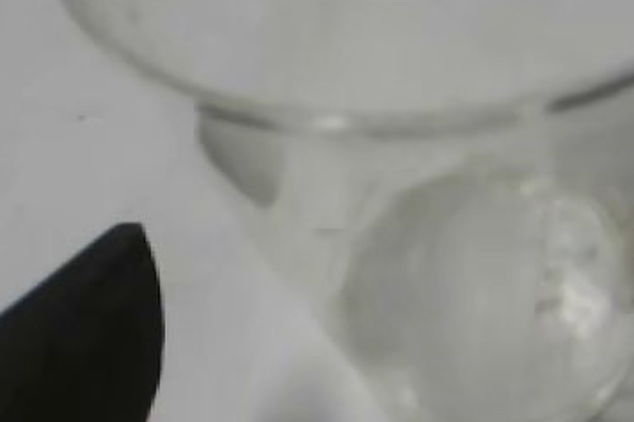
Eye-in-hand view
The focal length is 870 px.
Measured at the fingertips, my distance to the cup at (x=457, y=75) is 7.5 centimeters.
